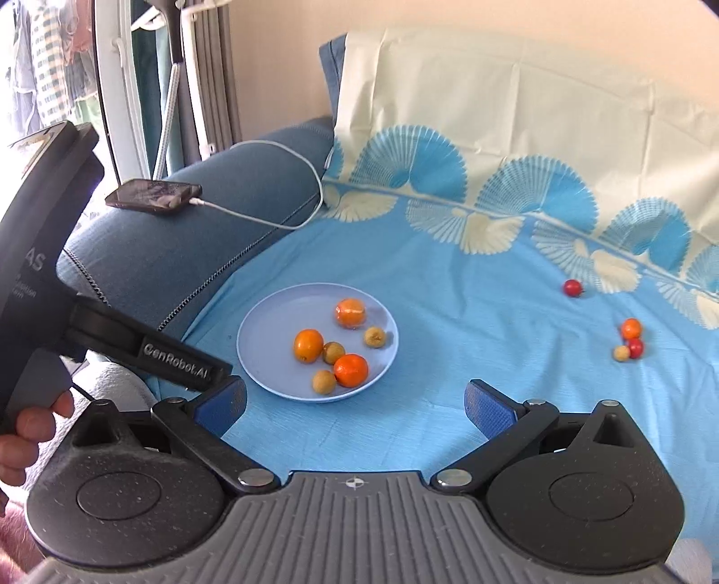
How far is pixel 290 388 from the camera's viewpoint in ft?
1.190

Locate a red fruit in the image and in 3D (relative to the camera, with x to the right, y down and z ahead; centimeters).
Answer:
(573,287), at (36.2, -2.3, 47.8)

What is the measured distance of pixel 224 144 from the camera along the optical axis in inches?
39.23

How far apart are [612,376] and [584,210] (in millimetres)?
362

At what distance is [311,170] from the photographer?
0.664 m

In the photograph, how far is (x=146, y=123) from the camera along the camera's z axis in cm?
78.9

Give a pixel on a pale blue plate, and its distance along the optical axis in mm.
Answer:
(265,360), 391 mm

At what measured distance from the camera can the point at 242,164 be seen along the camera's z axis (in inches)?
21.29

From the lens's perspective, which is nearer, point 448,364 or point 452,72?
point 448,364

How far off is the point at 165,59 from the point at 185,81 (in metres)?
0.104

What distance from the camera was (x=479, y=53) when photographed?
0.525m

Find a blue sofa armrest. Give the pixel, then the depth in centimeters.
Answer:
(180, 251), 40.2 centimeters

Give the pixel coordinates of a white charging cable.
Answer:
(249, 218)

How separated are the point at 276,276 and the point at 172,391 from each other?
251mm

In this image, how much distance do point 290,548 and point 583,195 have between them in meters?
0.755

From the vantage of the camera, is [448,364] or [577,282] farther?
[577,282]

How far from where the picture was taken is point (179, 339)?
0.416 meters

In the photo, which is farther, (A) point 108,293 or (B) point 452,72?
(B) point 452,72

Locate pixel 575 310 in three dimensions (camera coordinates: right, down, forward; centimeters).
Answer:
(35.4, 1.5, 46.1)

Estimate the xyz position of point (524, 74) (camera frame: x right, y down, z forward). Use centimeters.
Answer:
(34.5, -46.5, 50.9)

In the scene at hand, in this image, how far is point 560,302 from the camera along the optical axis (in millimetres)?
477

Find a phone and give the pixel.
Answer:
[153,194]

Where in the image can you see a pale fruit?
[622,353]
